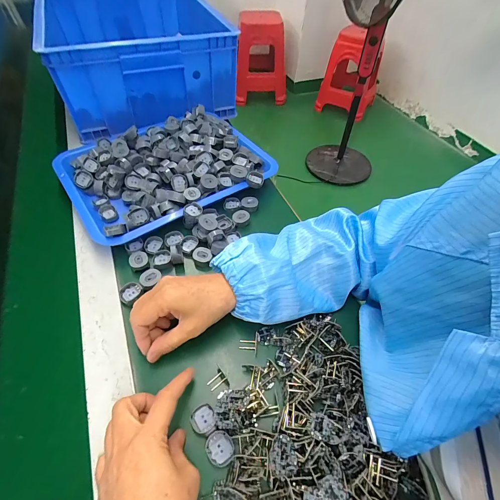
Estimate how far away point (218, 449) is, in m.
0.28
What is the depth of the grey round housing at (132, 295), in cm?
37.9
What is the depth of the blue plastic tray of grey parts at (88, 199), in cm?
51.6
